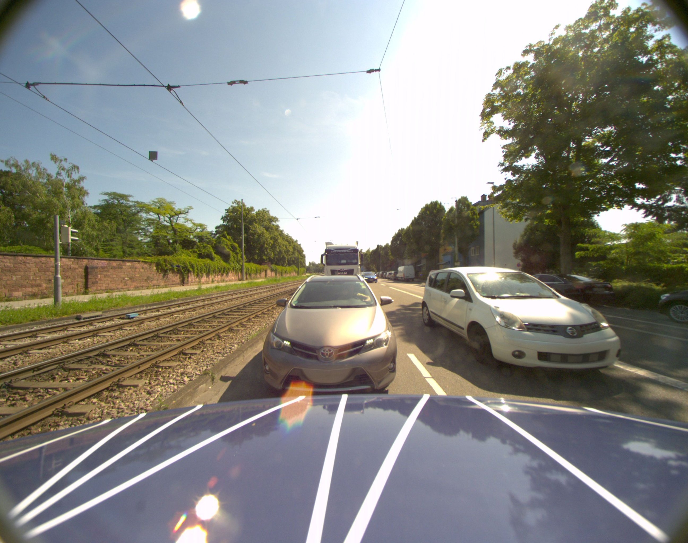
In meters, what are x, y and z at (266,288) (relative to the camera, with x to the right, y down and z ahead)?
(-7.61, 1.38, 23.42)

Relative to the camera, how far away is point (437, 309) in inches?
214

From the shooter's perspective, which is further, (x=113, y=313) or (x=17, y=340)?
(x=113, y=313)

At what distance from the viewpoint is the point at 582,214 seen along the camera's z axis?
14744 mm

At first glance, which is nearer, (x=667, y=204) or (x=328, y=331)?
(x=328, y=331)

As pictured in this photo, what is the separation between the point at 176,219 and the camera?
47172 mm

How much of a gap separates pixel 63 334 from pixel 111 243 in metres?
79.5

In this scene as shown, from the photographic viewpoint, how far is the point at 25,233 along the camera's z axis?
23.3 m

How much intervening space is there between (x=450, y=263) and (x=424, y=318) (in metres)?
32.2

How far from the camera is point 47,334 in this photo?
6.30 metres

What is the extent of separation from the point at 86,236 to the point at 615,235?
47.4 m

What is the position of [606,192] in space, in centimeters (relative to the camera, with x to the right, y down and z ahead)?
(1417, -441, 1313)

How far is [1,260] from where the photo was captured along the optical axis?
10.2 meters

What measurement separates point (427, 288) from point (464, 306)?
2.80 m

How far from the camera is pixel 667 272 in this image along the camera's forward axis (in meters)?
12.3

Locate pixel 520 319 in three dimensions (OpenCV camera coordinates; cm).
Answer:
(277, 71, 382)

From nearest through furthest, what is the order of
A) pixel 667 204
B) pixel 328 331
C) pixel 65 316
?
pixel 328 331
pixel 65 316
pixel 667 204

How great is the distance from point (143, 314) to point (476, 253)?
35.4 meters

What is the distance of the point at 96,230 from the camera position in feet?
90.9

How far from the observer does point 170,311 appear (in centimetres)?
1043

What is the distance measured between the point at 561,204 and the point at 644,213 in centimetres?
1728

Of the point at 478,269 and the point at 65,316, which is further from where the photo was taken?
the point at 478,269

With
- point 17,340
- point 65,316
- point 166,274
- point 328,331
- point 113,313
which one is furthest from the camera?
point 166,274
